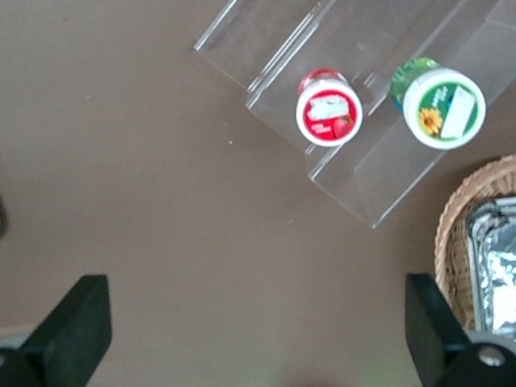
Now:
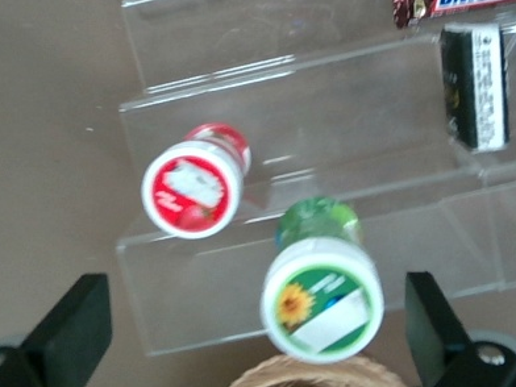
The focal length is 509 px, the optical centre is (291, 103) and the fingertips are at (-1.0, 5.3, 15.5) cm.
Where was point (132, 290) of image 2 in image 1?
[337, 199]
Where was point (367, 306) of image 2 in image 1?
[469, 91]
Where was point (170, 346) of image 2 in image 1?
[381, 214]
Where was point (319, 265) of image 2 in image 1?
[428, 89]
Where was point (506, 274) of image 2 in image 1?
out of view
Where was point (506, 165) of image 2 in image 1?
out of view
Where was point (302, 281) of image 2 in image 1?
[425, 104]
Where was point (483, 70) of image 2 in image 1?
out of view
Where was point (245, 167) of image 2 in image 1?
[347, 82]
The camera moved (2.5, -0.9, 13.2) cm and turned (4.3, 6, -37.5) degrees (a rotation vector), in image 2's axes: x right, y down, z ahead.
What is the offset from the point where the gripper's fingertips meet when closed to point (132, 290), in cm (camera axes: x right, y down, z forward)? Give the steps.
Same point in image 1: (337, 199)
Lens distortion: small
Corrected for the turn = (337, 199) rotated by (-4.3, -6, 37.5) degrees = (206, 228)
Disparity in x = 206 - 132 = 74 px
Pixels from centre = 206 - 291 = -85 px
Depth = (focal length * move right - pixels from centre * move ahead) / disparity = (509 * 2.5 - (-85) * 13.2) / 74 = (1272.5 - (-1122)) / 74 = 2394.5 / 74 = 32.4 cm
Right of the camera ≈ -10.2 cm
Down from the camera ≈ 12.0 cm
From the fingertips = (right, down, depth) - fingertips = (-10.2, 12.0, 32.4) - (-1.0, 5.3, 15.5) = (-9.2, 6.7, 16.9) cm
Would closing now pinch that exact spot? no
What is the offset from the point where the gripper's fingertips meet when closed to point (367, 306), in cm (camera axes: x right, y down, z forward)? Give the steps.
Same point in image 1: (469, 91)
Lens distortion: small
Corrected for the turn = (469, 91) rotated by (-4.3, -6, 37.5) degrees = (375, 219)
Disparity in y = 219 - 306 = -87 px
Pixels from centre = 219 - 103 = 116 px
Depth = (focal length * move down - pixels from centre * move ahead) / disparity = (509 * (-0.9) - 116 * 13.2) / (-87) = (-458.1 - 1531.2) / (-87) = -1989.3 / (-87) = 22.9 cm
Right of the camera = (x - centre x) * depth / focal length = (367 - 291) * 22.9 / 509 = 3.4 cm
Down from the camera = (y - centre y) * depth / focal length = (306 - 103) * 22.9 / 509 = 9.1 cm
From the fingertips = (right, down, depth) - fingertips = (3.4, 9.1, 22.9) - (-1.0, 5.3, 15.5) = (4.4, 3.8, 7.4) cm
Would closing now pinch that exact spot? no
